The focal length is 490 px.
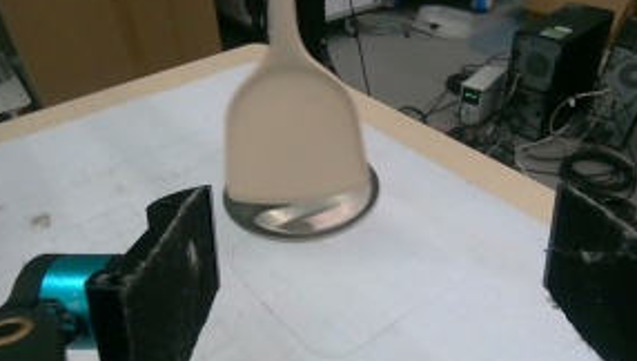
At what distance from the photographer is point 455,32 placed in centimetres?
255.6

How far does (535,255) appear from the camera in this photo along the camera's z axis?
1.249 ft

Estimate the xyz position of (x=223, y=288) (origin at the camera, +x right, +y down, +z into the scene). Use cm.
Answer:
(-7.2, 8.3, 37.1)

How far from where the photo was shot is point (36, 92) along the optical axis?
1838mm

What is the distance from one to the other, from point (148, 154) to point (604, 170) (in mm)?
1494

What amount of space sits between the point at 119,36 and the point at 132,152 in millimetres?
1544

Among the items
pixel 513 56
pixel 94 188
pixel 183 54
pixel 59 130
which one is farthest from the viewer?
pixel 183 54

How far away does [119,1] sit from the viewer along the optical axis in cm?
181.3

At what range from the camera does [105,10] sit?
1.804 metres

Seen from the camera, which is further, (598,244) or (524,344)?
(524,344)

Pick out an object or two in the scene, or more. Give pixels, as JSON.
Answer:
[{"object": "beige spatula", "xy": [295, 139]}]

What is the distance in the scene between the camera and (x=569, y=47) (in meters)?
1.513

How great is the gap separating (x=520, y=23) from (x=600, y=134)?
1264mm

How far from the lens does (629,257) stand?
0.246 ft

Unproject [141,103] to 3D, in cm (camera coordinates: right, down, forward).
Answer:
(-22.5, -9.8, 62.7)

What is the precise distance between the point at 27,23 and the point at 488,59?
1.900 m

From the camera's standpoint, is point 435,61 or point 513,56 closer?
point 513,56

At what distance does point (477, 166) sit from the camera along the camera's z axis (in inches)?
19.99
